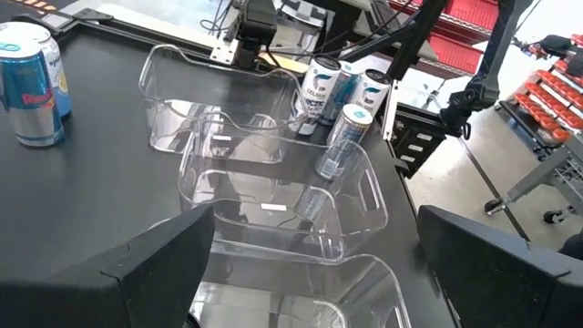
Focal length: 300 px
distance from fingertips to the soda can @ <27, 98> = 43.3cm
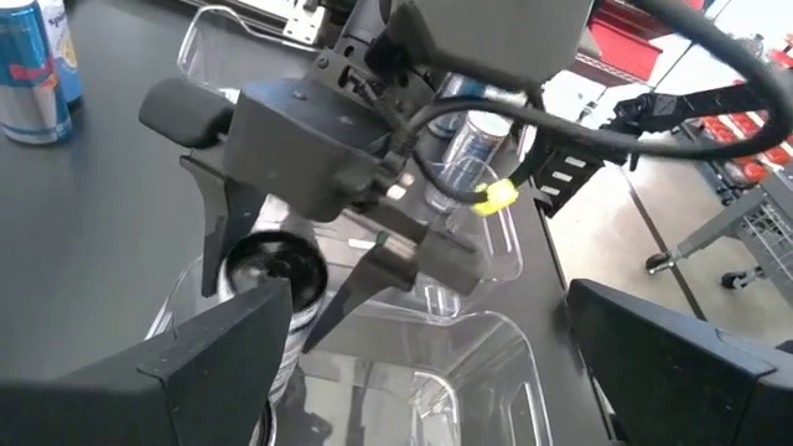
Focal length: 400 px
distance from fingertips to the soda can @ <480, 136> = 37.3cm
